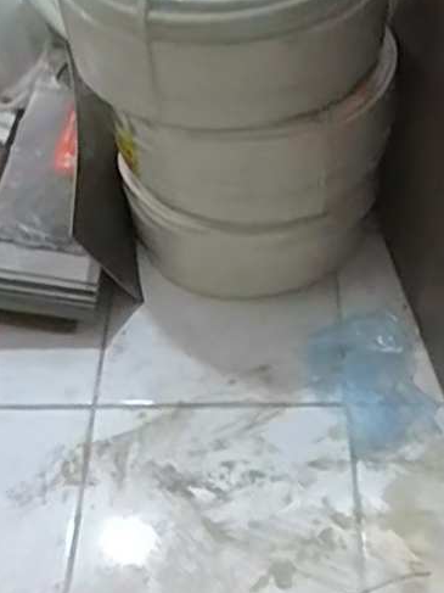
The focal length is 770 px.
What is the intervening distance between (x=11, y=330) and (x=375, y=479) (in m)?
0.48

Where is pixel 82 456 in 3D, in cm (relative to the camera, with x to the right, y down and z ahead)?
(-15.7, 17.8, 84.0)

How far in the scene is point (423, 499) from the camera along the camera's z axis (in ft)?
2.61

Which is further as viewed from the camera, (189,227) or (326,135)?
(189,227)

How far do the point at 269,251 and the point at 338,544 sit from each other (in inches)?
14.33

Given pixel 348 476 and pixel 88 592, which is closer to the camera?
pixel 88 592

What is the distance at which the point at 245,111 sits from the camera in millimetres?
788

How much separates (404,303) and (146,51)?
44.3cm

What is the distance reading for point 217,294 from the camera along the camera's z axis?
98.9 cm

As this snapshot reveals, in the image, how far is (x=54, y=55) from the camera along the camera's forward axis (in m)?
1.15

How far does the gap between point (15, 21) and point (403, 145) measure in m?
0.59

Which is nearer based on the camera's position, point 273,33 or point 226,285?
point 273,33

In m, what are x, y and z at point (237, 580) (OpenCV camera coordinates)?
(0.016, 0.285, 0.738)

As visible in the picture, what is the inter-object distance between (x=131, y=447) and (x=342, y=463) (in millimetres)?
236

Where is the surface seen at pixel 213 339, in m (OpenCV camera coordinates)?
(-0.011, 0.054, 0.944)

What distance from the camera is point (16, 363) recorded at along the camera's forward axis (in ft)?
3.08

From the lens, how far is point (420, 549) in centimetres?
75.8

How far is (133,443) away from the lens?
85.2 centimetres

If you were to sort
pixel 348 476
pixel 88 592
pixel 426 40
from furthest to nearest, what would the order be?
pixel 426 40 → pixel 348 476 → pixel 88 592

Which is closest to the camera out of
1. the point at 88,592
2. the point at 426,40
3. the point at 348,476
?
the point at 88,592

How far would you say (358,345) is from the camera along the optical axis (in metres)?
0.89

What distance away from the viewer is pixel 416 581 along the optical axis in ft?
2.40

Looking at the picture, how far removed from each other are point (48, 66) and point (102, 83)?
307 mm
